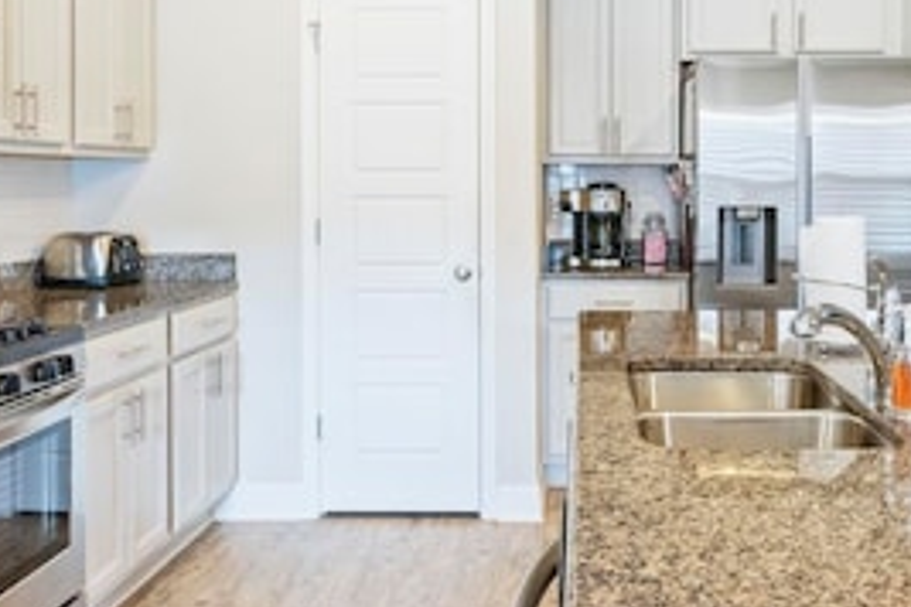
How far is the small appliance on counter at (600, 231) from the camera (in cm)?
486.7
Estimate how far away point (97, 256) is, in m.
3.674
